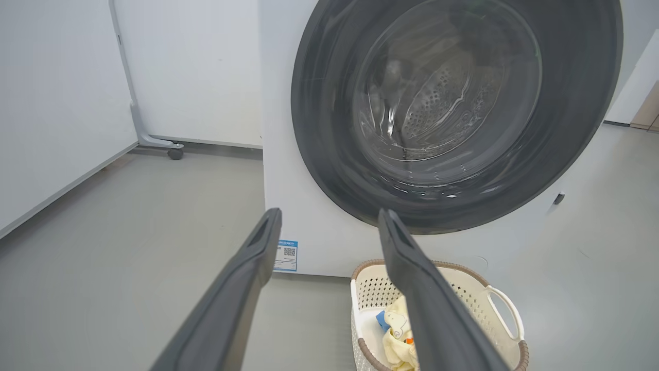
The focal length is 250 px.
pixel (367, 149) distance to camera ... 0.468 m
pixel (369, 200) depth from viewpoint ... 0.464 m
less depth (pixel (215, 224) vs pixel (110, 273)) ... pixel (110, 273)
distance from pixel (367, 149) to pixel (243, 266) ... 0.413 m
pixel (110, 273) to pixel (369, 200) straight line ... 0.658 m
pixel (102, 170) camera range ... 0.999 m
